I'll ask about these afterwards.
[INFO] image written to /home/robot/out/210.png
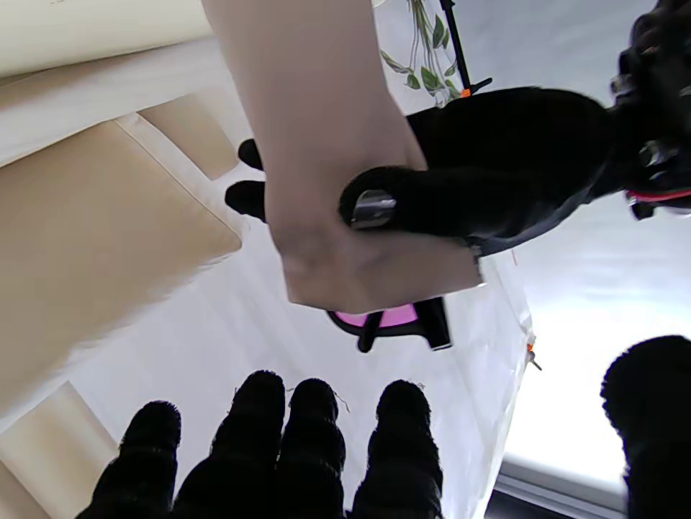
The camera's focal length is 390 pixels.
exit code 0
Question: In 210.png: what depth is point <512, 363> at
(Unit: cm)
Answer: 116.1

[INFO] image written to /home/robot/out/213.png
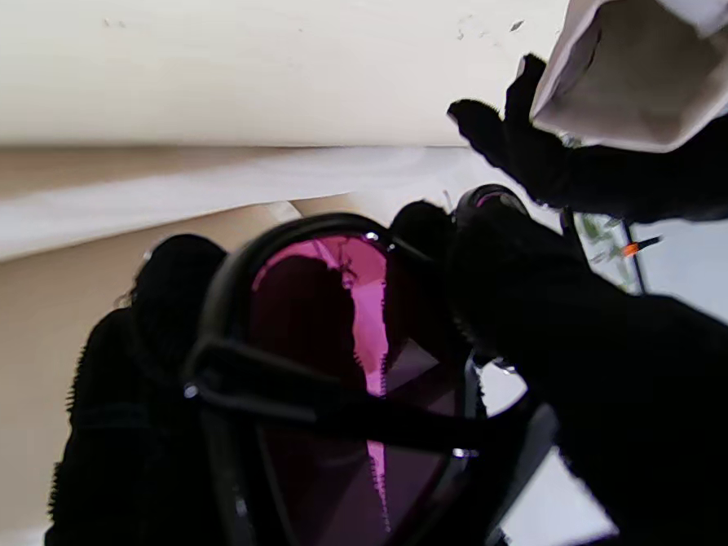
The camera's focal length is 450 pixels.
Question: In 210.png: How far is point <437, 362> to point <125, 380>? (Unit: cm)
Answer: 56.6

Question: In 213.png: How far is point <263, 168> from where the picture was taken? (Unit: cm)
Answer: 48.9

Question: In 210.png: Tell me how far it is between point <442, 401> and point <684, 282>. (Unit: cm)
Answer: 84.2

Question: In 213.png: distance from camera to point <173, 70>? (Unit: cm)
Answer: 30.6

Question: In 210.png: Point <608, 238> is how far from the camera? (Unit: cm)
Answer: 116.4

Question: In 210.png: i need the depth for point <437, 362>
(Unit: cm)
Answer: 78.7

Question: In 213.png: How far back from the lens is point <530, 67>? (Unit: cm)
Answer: 18.0

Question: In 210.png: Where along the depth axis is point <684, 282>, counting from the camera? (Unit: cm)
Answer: 115.4

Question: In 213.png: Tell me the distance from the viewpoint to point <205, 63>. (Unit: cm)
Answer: 31.1

